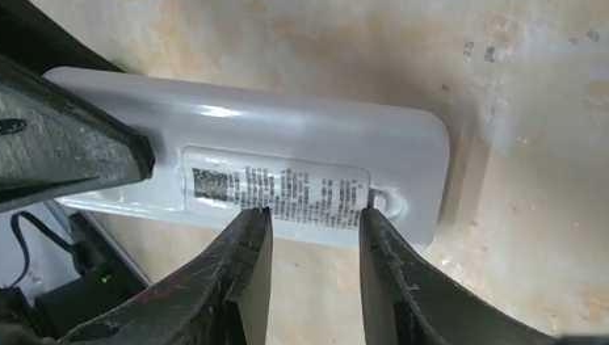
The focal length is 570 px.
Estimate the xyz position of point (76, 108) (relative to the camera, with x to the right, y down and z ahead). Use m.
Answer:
(-0.064, -0.018, 0.161)

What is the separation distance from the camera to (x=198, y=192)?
0.570ft

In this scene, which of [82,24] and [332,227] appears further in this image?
[82,24]

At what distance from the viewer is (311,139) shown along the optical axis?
161 millimetres

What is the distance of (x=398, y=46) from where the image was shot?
0.572ft

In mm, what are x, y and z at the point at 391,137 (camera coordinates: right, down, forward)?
(25, -10, 158)

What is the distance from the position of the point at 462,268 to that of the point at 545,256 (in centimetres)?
3.2

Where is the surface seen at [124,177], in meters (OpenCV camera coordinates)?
(-0.052, 0.001, 0.167)

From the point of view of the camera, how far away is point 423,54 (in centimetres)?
16.8

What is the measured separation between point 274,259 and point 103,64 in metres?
0.133

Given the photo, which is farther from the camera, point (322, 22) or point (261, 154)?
point (322, 22)

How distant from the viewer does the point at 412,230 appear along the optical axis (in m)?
0.169

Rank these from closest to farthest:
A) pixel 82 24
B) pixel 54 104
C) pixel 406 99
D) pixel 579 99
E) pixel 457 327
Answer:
pixel 457 327, pixel 579 99, pixel 54 104, pixel 406 99, pixel 82 24

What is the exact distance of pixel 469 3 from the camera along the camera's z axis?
150mm

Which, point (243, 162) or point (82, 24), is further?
point (82, 24)

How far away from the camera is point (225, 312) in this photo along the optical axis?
8.9cm

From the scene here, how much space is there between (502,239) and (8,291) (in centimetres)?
39.7

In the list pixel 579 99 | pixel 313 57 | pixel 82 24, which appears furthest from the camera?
pixel 82 24

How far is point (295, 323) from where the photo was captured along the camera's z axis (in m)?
0.289

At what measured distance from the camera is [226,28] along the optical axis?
24.6cm

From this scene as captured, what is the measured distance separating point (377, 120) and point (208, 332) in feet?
0.315

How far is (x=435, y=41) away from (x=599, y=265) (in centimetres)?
7.6
